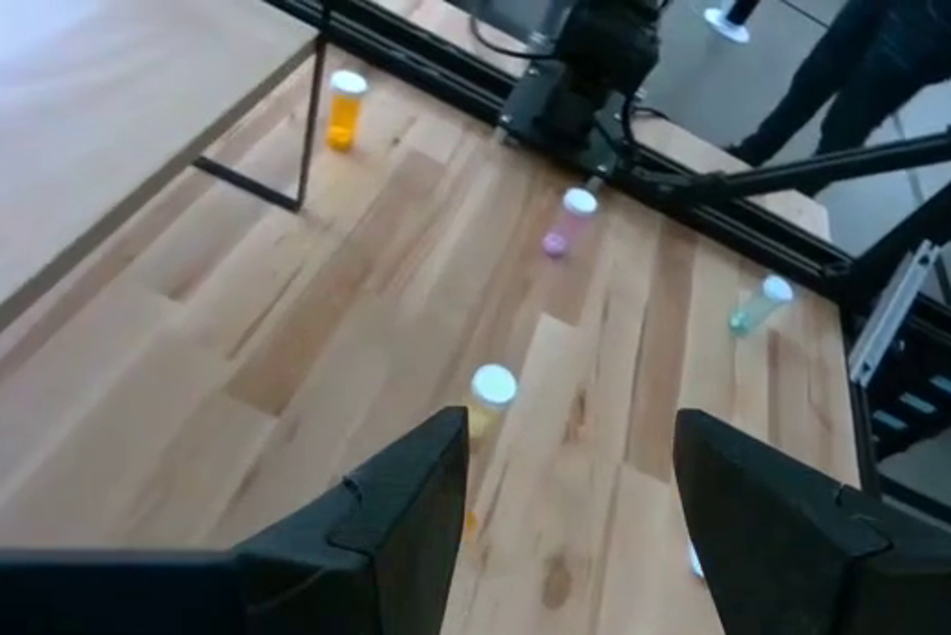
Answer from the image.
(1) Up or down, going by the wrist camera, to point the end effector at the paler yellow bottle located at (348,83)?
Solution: Up.
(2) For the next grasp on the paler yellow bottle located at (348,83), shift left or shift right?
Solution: Left.
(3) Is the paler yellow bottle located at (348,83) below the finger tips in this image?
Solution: No.
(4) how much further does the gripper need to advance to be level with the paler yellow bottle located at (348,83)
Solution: 16.2 inches.
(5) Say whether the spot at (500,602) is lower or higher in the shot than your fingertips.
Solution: Lower.
